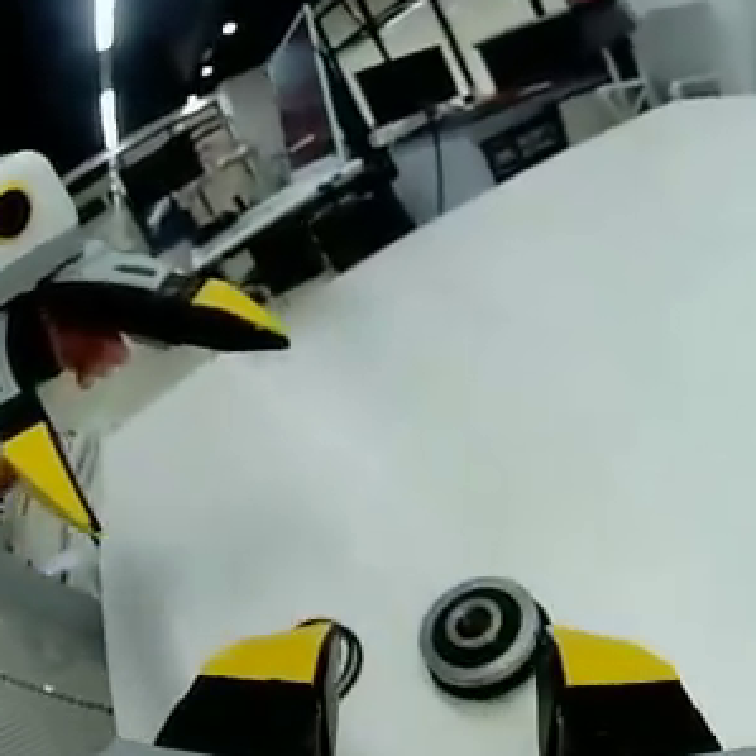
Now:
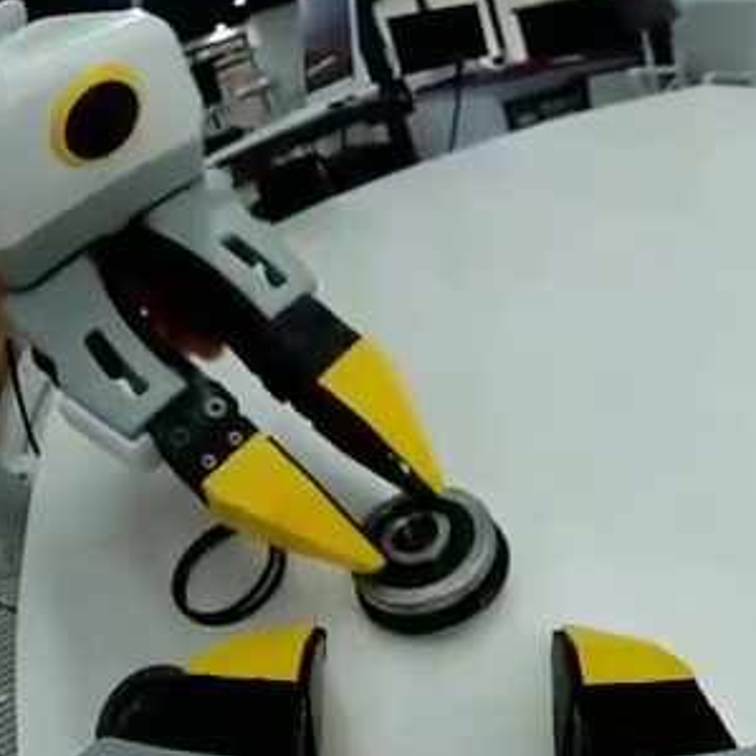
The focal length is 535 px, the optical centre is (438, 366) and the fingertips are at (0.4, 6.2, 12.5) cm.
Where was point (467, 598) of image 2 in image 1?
[520, 669]
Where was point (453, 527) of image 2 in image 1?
[504, 614]
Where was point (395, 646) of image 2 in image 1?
[462, 710]
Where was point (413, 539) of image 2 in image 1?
[471, 627]
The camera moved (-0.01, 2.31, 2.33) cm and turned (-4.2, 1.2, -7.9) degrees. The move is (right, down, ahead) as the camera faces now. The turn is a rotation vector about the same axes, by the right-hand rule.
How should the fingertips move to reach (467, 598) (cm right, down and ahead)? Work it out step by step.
In image 1: (520, 669)
Lens distortion: too large to triangulate
Estimated depth ~ 12.7 cm
Right of the camera ~ 0.7 cm
Down from the camera ~ 5.9 cm
Offset = (right, down, depth) - fingertips = (0.7, 5.9, 12.7) - (0.4, 6.2, 12.5) = (0.3, -0.3, 0.2) cm
Is that point where the fingertips would close? yes
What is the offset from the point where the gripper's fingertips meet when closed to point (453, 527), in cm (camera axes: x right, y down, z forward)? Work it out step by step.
In image 1: (504, 614)
Lens distortion: too large to triangulate
Estimated depth ~ 13.9 cm
Right of the camera = (x - centre x) * depth / focal length = (453 - 438) * 13.9 / 535 = 0.4 cm
Down from the camera = (y - centre y) * depth / focal length = (527 - 366) * 13.9 / 535 = 4.2 cm
Offset = (right, down, depth) - fingertips = (0.4, 4.2, 13.9) - (0.4, 6.2, 12.5) = (0.0, -2.0, 1.4) cm
Is that point where the fingertips would close? no
